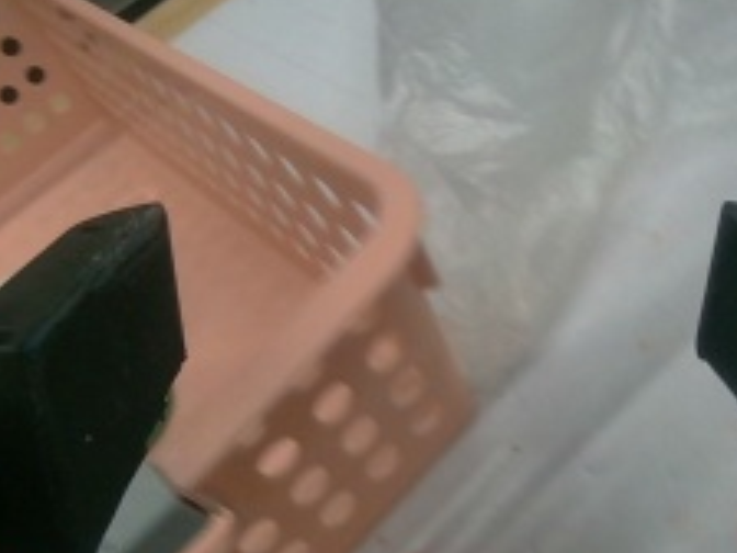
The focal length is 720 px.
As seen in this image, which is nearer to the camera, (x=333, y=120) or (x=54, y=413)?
(x=54, y=413)

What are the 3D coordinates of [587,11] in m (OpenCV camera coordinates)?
(0.087, -0.104, 0.280)

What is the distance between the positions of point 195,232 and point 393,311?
0.160 metres

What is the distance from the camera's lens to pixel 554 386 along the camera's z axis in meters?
0.188

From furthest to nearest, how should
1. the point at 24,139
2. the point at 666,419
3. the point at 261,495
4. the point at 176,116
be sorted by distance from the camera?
the point at 24,139, the point at 176,116, the point at 666,419, the point at 261,495

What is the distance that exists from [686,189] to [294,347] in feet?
0.481

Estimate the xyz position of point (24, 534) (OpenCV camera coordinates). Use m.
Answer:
(-0.036, 0.027, 0.076)

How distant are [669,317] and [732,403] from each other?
0.029 meters

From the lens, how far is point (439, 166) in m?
0.258

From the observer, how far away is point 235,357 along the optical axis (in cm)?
23.5

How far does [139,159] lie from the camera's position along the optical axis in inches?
13.01

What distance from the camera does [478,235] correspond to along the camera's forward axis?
0.231 metres

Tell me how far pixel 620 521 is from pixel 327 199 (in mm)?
101

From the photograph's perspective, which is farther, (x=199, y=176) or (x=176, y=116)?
(x=199, y=176)

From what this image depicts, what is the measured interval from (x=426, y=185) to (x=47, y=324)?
0.192 m

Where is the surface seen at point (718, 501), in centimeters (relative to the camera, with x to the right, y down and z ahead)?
(7.9, 5.1, 15.5)

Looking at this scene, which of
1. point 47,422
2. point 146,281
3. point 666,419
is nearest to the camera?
point 47,422

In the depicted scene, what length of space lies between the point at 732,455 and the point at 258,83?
0.261 meters

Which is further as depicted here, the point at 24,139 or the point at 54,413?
the point at 24,139

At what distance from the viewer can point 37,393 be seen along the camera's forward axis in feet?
0.233

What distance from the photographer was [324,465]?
152 mm

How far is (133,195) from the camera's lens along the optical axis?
0.315 m

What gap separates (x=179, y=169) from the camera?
29.8 centimetres
